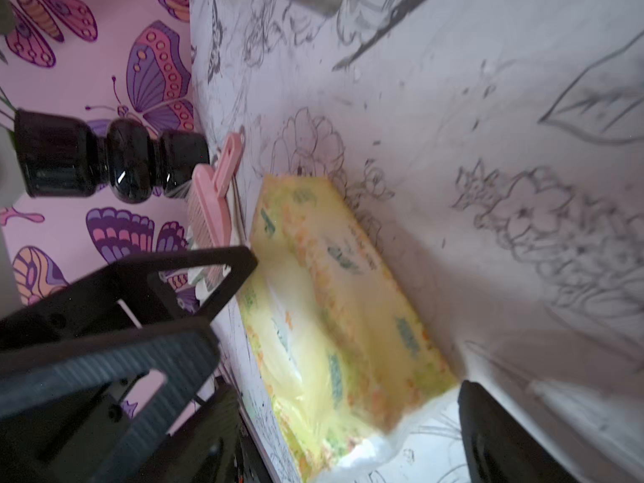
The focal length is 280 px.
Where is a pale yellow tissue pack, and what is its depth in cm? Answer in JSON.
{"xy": [353, 367], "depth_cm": 10.4}
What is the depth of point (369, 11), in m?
0.141
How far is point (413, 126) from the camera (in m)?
0.124
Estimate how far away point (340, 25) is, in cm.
15.9
